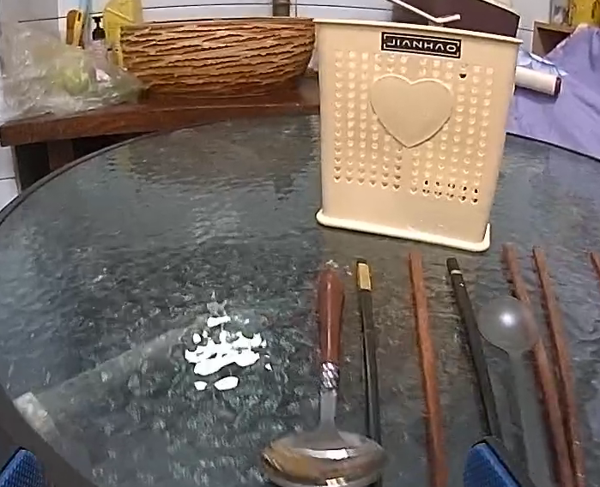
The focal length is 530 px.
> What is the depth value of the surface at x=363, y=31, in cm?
About 33.4 cm.
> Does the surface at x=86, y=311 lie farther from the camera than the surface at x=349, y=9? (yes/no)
No.
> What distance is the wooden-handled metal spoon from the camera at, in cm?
About 22.6 cm.
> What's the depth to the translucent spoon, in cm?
About 26.3 cm.
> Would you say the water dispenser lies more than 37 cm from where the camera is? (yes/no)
Not in view.
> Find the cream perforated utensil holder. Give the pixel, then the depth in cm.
x=415, y=142, 35.6 cm
